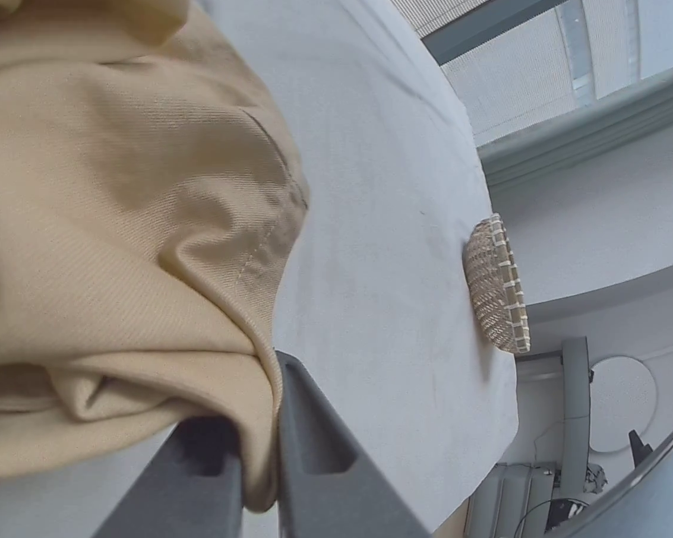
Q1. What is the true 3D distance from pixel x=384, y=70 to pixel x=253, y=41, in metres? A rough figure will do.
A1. 0.33

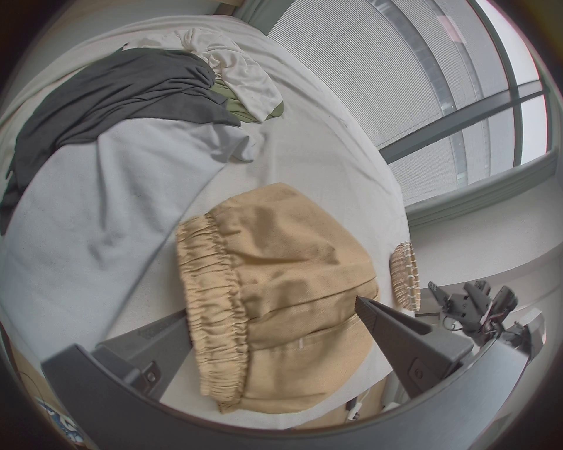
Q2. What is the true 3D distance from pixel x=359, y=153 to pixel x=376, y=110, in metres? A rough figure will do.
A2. 0.75

